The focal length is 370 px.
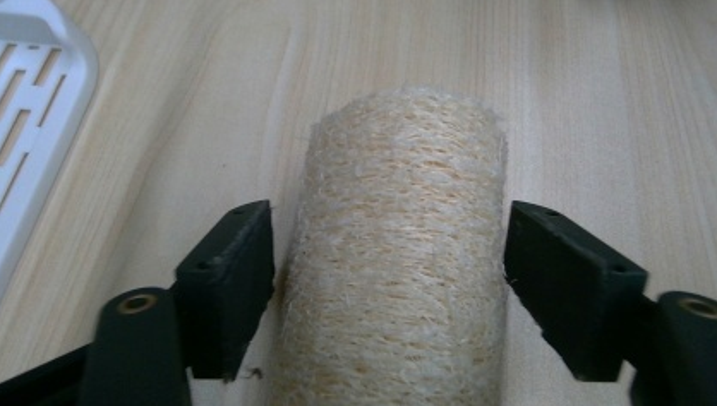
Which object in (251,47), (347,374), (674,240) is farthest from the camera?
(251,47)

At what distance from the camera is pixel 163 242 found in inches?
4.55

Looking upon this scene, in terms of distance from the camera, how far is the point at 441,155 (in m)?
0.072

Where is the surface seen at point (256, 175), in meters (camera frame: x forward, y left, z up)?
(0.123, 0.034, 0.009)

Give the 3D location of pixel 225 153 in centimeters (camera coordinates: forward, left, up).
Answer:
(12.5, 4.5, 1.7)

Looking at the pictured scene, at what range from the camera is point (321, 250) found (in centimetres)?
7.2

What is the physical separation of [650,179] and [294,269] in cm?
12.0

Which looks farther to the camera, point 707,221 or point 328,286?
point 707,221

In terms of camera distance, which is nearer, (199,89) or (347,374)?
(347,374)

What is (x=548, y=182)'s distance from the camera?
122mm

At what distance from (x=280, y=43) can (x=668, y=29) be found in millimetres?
148

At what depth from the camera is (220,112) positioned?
131mm

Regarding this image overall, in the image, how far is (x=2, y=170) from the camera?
123 millimetres

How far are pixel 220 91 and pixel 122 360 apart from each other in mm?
105

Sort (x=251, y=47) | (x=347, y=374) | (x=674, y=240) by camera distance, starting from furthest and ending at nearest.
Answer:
(x=251, y=47)
(x=674, y=240)
(x=347, y=374)

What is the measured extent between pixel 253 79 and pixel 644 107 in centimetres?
14.0

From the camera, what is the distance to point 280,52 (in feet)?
0.457

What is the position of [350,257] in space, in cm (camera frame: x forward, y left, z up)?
(6.8, 0.1, -1.0)

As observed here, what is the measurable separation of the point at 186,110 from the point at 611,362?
5.46 inches

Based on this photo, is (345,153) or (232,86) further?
(232,86)

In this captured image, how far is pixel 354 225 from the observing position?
0.070m

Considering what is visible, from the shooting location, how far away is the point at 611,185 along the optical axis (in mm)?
121

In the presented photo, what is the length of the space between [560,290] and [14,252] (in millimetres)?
150
